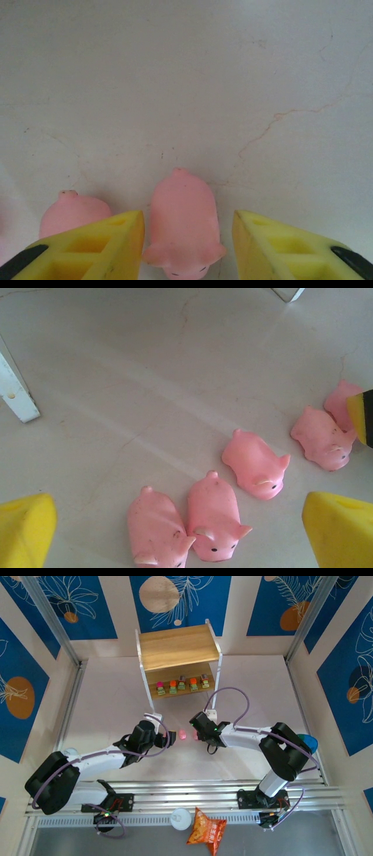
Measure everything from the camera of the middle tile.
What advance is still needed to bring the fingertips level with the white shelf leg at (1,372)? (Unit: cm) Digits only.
5.0
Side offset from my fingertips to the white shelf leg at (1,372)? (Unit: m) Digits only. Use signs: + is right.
-0.086
